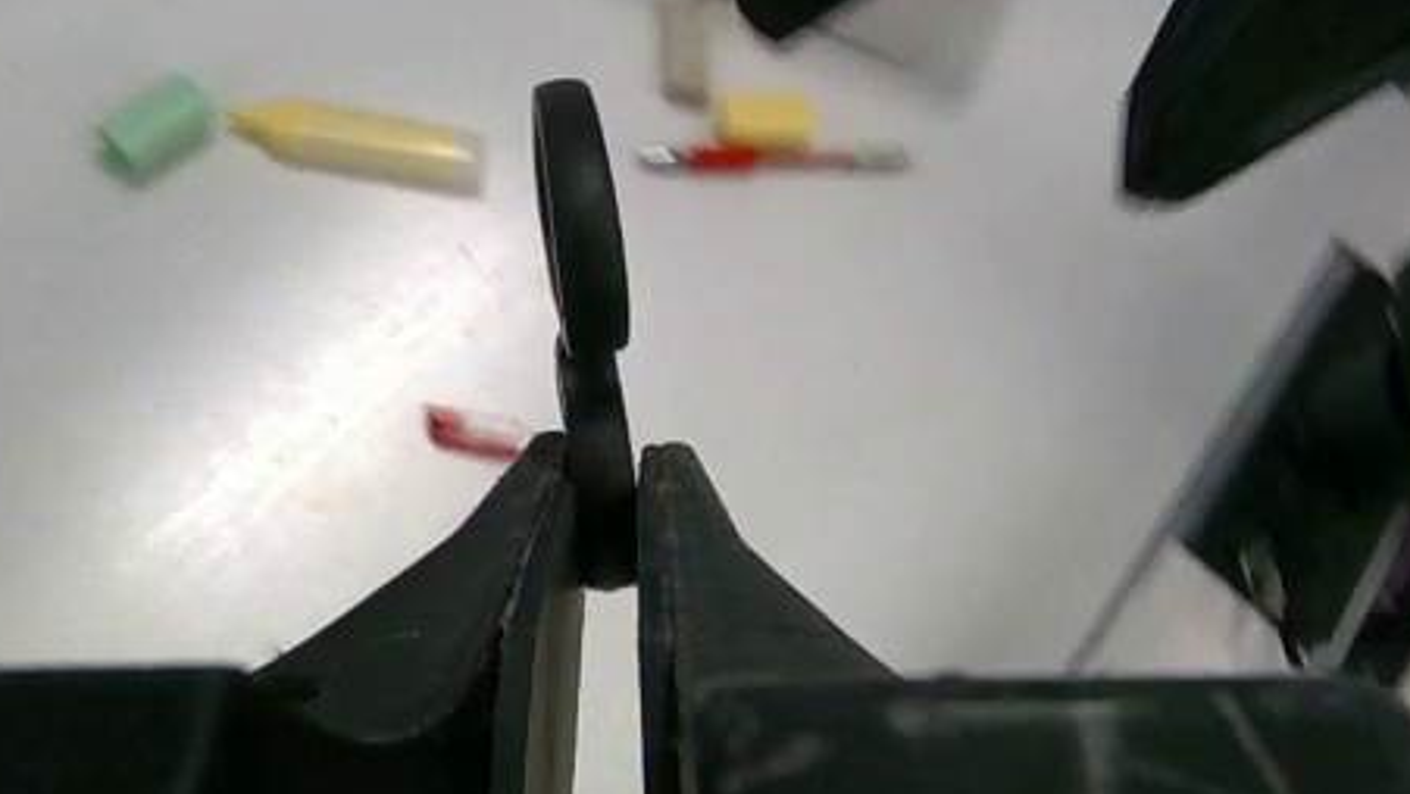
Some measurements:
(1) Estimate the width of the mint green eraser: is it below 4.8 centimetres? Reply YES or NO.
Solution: YES
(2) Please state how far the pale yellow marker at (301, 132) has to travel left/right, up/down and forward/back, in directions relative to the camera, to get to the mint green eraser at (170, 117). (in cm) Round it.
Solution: 4 centimetres to the left, 0 centimetres up, 2 centimetres back
